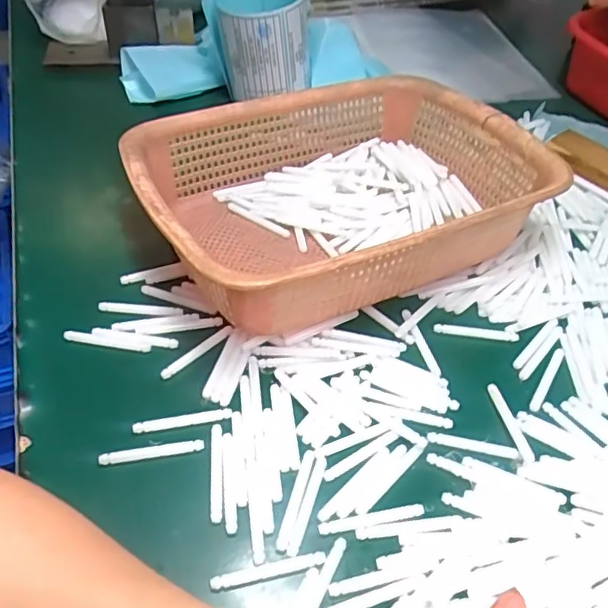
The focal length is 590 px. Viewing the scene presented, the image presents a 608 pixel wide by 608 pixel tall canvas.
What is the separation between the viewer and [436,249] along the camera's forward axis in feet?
1.250

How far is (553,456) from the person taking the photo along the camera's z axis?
0.343 meters

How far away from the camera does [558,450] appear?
13.61 inches

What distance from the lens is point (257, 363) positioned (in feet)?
1.257

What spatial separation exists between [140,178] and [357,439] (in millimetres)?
216

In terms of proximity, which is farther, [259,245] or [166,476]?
[259,245]

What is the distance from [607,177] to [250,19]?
346 mm

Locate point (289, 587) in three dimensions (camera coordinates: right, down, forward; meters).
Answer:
(-0.007, 0.140, 0.290)

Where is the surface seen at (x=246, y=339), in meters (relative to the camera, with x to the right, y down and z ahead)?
(-0.038, 0.024, 0.392)

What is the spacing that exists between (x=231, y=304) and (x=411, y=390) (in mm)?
125

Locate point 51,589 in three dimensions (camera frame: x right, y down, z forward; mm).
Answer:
(-103, 116, 239)

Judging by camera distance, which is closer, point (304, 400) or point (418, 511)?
point (418, 511)

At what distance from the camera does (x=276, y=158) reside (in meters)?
0.509

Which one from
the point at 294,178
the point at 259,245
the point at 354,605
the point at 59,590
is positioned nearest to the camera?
the point at 59,590

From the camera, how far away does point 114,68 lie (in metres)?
0.627

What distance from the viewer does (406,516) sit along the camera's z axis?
0.318 metres

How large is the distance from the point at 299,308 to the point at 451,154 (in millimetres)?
234

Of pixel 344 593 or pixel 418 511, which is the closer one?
pixel 344 593

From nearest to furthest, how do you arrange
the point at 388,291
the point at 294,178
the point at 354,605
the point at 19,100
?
the point at 354,605 → the point at 388,291 → the point at 294,178 → the point at 19,100

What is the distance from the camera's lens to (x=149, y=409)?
356 mm

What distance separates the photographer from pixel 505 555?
301 mm

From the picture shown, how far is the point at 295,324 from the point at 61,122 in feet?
1.262

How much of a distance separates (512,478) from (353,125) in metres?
0.329
